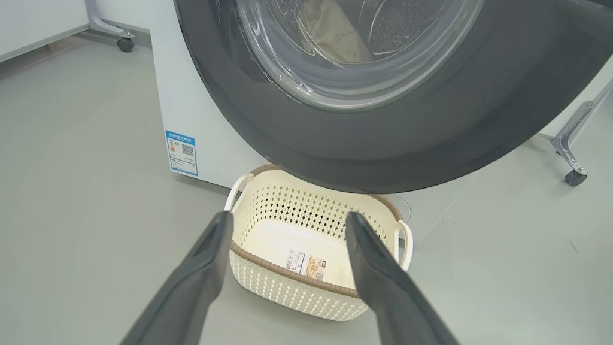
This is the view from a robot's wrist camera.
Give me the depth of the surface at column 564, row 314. About 0.616 metres
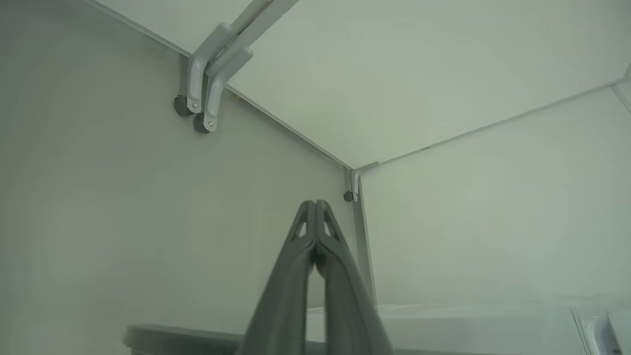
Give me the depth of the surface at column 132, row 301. About 0.477 metres
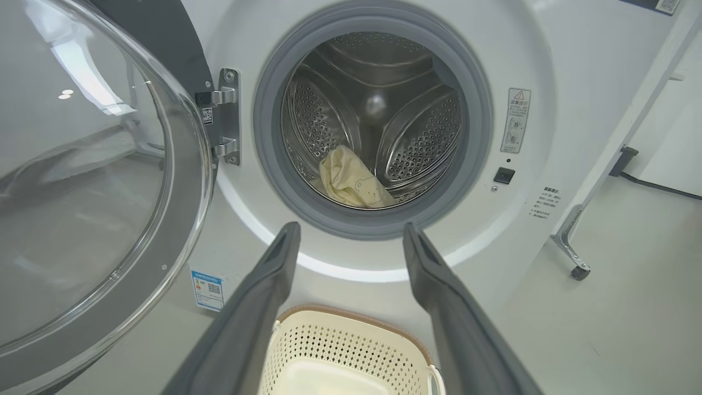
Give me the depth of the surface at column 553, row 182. About 0.346 metres
